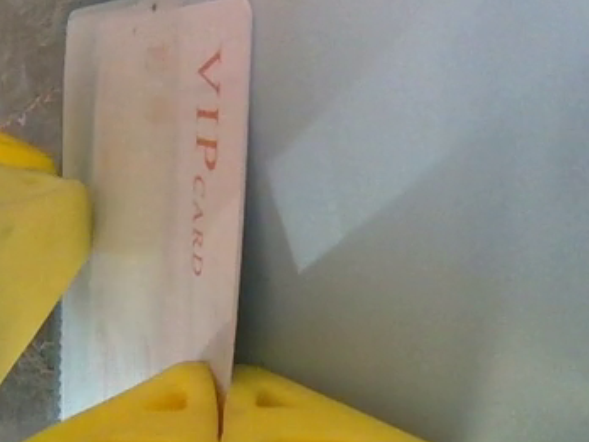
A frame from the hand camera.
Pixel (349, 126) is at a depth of 8 centimetres.
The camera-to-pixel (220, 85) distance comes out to 9 centimetres.
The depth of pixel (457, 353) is 8 centimetres.
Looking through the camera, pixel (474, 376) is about 8 centimetres away.
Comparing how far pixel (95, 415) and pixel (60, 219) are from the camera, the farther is pixel (60, 219).
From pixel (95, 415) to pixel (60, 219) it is 4 centimetres.
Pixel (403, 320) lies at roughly 8 centimetres from the camera.
